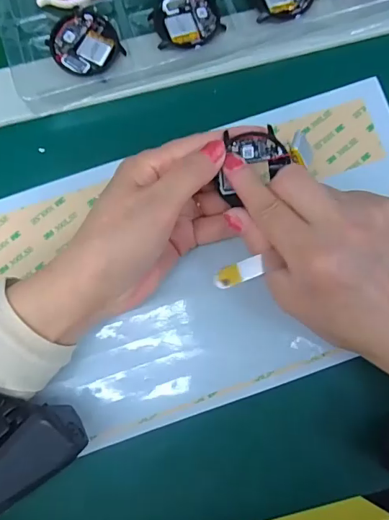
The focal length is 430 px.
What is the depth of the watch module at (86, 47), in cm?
29.2
